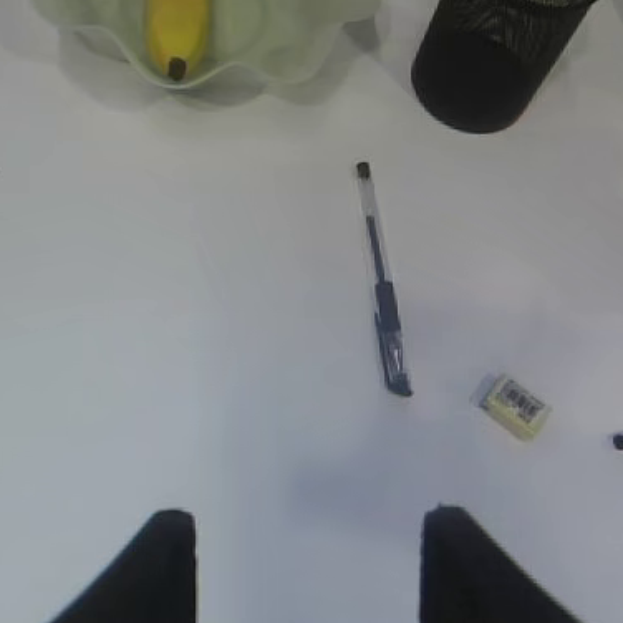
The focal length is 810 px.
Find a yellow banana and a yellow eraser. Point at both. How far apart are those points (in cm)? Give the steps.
Yellow banana: at (168, 19), depth ≈ 44.6 cm
Yellow eraser: at (511, 403), depth ≈ 43.7 cm
Gap in the image plane ≈ 27.9 cm
Depth gap = 44.6 - 43.7 = 0.9 cm
Distance = √(gap in the image plane² + depth gap²) = √(27.9² + 0.9²) = 27.9 cm
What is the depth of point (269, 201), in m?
0.473
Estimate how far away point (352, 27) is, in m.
0.538
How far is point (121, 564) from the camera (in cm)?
9.8
